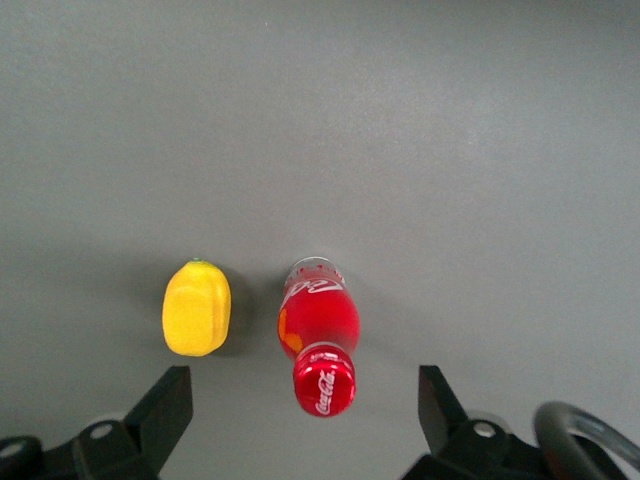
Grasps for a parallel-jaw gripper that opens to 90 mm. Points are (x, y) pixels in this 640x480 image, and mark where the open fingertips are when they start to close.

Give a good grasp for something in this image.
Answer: [[272, 366], [371, 348]]

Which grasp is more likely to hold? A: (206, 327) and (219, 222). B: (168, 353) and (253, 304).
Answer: B

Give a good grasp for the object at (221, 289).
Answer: [[158, 301], [243, 304]]

